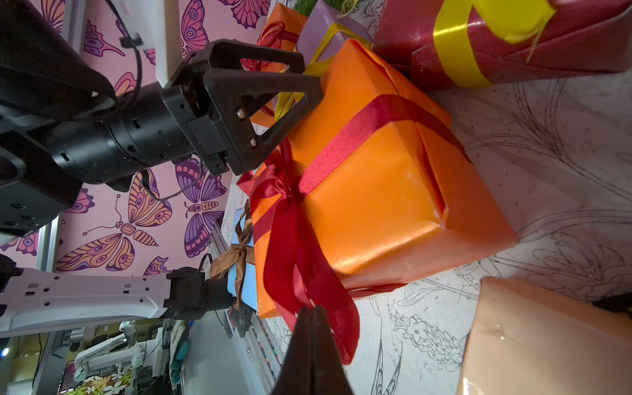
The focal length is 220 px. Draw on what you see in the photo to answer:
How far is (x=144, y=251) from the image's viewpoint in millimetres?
690

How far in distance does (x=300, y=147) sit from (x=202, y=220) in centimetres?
69.6

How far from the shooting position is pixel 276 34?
327 millimetres

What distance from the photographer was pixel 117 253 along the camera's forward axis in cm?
65.5

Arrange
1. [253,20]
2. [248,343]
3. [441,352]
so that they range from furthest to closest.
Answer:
[253,20] > [248,343] > [441,352]

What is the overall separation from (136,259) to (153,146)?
699 millimetres

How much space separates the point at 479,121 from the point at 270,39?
29.9cm

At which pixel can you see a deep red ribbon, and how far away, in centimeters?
[297,246], 14.1 centimeters

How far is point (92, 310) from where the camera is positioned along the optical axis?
1.136 ft

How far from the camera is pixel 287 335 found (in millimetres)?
345

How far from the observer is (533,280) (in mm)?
143

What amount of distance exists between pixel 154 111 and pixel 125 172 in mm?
62

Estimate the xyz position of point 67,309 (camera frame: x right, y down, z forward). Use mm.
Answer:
(-359, 161, 328)

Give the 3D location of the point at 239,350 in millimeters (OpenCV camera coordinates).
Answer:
(-149, 309, 467)

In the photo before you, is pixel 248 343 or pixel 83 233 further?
pixel 83 233

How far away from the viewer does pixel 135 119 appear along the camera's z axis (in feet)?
0.531

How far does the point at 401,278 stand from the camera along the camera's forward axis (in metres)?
0.166

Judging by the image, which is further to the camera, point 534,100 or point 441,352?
point 441,352

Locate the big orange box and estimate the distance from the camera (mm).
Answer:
[376, 204], 113 mm
